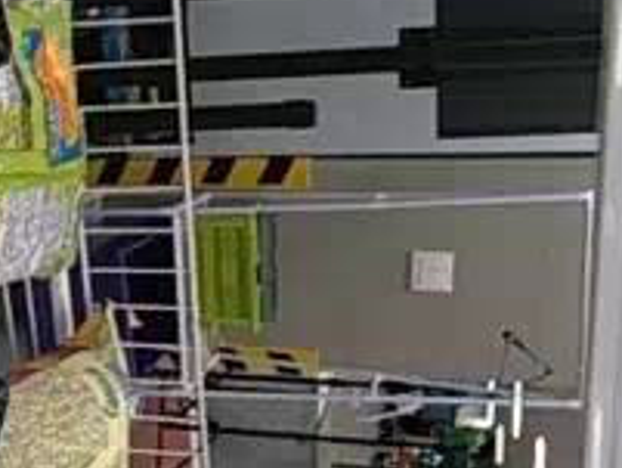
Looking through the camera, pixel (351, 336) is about 2190 mm away.
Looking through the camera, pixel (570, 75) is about 1273 mm away.
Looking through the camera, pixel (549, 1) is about 1303 mm away.
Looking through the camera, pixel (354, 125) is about 2149 mm away.
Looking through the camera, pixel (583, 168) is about 2039 mm away.
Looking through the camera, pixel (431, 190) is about 2106 mm away.
